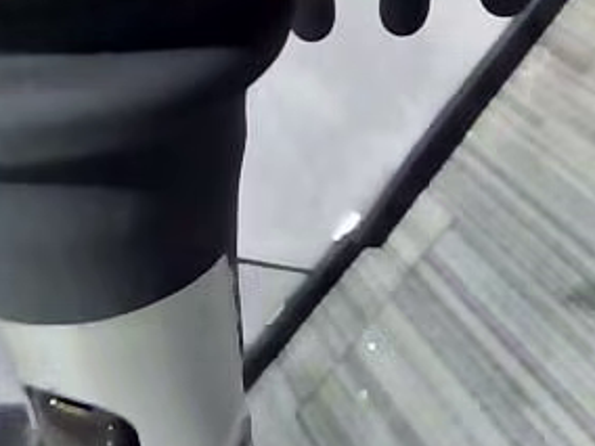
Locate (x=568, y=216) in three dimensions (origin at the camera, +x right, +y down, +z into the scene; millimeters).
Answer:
(290, -8, 675)

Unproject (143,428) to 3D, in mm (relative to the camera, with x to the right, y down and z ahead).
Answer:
(-17, 23, 75)

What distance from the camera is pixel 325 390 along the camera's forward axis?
85.1 centimetres

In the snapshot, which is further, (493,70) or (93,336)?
(493,70)

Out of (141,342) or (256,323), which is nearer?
(141,342)

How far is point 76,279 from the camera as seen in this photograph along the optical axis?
6.4cm

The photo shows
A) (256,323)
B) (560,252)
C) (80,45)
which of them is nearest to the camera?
(80,45)

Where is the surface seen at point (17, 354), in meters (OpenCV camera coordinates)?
(-0.030, 0.014, 0.072)

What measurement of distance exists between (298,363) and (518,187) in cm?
38.1

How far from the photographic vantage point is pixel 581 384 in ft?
2.115

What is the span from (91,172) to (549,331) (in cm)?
68.5

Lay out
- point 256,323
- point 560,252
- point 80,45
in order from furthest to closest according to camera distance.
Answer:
1. point 256,323
2. point 560,252
3. point 80,45

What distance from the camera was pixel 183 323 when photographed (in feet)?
0.235

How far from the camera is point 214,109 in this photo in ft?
0.198

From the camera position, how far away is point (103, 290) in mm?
65

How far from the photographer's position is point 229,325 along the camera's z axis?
0.079 m

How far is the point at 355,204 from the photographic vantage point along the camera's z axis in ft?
2.554

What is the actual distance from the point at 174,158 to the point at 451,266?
2.379 ft

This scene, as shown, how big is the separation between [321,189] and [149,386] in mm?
656

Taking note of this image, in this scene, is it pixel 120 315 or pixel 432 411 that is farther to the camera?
pixel 432 411

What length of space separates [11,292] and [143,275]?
0.043 ft

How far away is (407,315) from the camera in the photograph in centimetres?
78.7

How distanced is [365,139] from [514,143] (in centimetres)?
17.6
